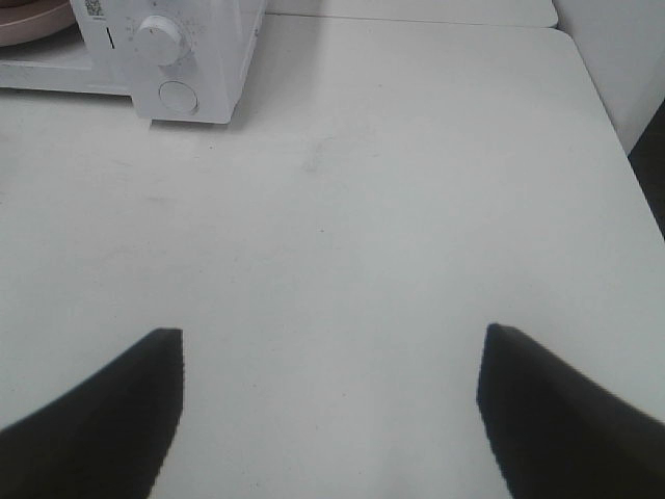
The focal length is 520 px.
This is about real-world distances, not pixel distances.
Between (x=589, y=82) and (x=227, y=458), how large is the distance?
554 millimetres

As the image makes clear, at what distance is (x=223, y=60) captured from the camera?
0.471 meters

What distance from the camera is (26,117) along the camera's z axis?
54.1cm

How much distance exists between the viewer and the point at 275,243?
1.457 ft

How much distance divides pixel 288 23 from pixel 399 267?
1.302ft

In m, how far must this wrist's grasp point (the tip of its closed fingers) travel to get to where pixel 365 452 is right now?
0.247

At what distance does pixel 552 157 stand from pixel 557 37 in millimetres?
231

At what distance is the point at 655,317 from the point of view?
40.9 centimetres

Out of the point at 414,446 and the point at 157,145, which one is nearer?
the point at 414,446

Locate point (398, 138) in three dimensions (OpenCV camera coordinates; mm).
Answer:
(68, -94, 534)

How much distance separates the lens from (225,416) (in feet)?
1.153

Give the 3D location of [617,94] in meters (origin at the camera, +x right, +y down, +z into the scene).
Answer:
(0.306, -0.146, 0.563)

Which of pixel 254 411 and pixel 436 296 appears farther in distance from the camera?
pixel 436 296

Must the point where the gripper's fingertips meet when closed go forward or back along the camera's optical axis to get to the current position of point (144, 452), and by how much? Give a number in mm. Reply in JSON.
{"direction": "back", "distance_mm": 24}

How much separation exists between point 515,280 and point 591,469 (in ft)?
1.210

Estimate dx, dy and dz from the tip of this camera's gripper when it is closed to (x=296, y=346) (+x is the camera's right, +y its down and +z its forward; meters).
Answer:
(-0.027, 0.055, 0.264)

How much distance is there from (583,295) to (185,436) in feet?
1.045

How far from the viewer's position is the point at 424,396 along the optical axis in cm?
36.3

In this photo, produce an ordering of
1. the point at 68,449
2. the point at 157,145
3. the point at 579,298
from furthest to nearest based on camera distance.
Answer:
the point at 157,145 → the point at 579,298 → the point at 68,449

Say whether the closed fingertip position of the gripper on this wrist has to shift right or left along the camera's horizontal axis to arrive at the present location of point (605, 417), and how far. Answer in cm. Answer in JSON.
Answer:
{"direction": "right", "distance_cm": 4.1}

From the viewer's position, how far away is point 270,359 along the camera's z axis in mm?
377

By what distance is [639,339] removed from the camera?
39.7 cm

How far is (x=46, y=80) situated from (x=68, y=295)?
22.2 cm

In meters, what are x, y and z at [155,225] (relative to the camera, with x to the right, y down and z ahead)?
(-0.155, -0.004, 0.454)

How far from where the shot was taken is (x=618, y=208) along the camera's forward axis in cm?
48.3

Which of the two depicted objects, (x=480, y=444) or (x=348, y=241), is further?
(x=348, y=241)

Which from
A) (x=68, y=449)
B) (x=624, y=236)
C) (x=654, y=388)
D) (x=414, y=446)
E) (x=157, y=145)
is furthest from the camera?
(x=157, y=145)
